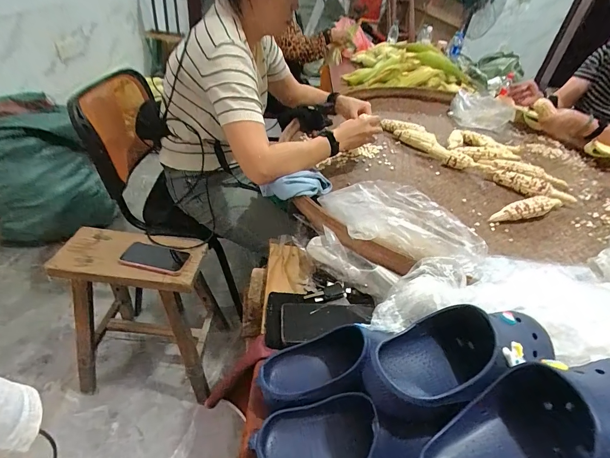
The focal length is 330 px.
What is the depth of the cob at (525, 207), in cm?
88.9
